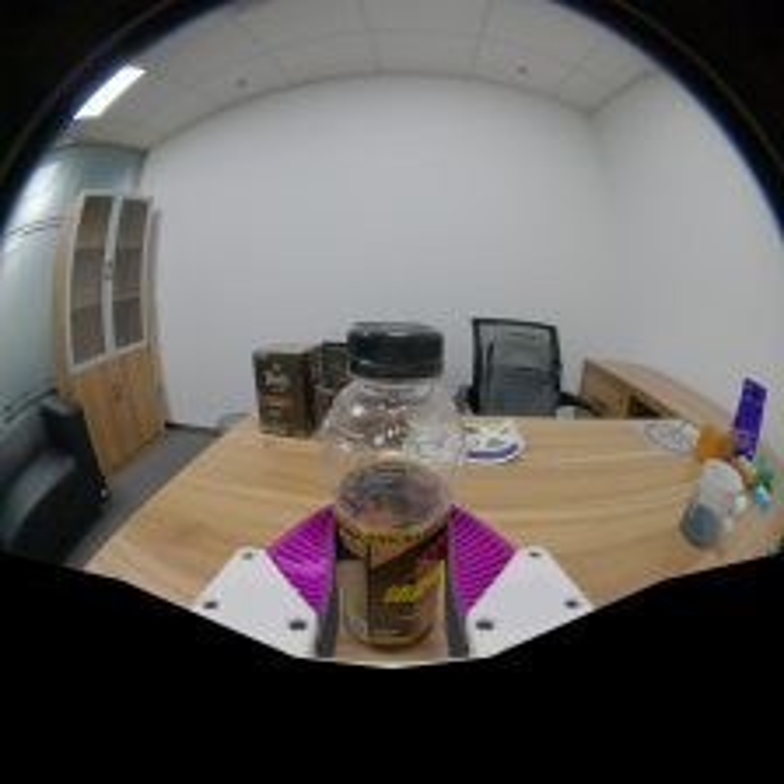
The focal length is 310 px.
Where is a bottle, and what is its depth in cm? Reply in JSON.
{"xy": [393, 442], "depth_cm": 10.3}
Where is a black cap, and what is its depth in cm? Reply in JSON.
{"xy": [376, 348], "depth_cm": 10.2}
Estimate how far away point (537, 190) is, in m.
1.341
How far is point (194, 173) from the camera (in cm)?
141.8
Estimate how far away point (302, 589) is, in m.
0.078
